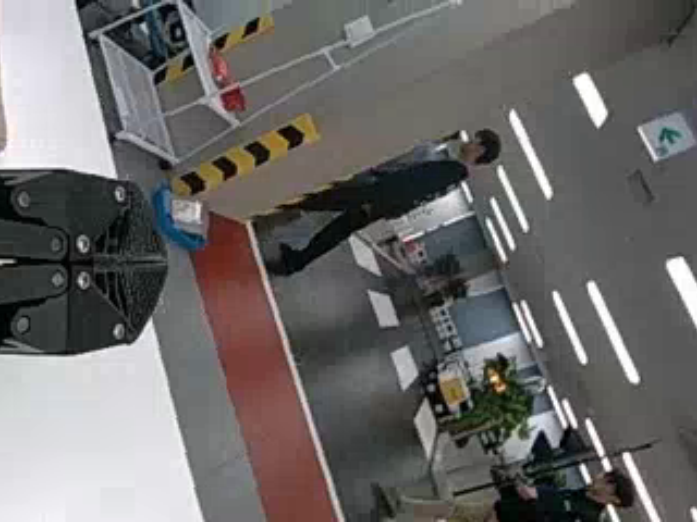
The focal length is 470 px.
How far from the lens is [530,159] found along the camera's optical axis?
20.659 ft

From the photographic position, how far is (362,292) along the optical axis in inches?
255.10

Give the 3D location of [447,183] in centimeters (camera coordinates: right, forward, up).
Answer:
(77.1, 375.0, 60.7)

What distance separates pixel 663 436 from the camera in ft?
18.30

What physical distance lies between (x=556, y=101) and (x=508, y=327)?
10898 millimetres

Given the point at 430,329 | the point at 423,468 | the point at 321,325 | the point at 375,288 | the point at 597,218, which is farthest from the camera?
the point at 430,329

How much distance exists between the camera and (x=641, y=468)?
23.236ft

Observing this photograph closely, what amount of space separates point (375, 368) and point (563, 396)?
312.24 inches

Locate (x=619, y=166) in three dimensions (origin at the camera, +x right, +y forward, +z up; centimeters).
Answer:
(220.9, 395.0, 77.5)

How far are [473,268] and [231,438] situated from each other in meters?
13.19

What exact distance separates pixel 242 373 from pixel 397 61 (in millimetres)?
1692

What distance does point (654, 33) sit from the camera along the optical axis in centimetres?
253.5

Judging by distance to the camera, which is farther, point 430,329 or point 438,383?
point 430,329

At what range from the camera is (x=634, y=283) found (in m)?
4.65

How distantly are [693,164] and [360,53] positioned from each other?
2230 millimetres

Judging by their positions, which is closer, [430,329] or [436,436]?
[436,436]

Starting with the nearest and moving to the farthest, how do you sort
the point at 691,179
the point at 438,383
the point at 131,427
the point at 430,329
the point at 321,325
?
the point at 131,427 → the point at 691,179 → the point at 321,325 → the point at 438,383 → the point at 430,329

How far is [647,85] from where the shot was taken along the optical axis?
121.35 inches

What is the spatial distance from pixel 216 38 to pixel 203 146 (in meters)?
0.62

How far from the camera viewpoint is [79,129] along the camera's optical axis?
0.53 m

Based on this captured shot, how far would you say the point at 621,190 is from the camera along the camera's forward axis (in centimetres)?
409.6

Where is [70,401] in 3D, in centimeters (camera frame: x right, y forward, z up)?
(-23.4, 38.4, -11.8)

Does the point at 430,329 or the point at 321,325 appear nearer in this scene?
the point at 321,325
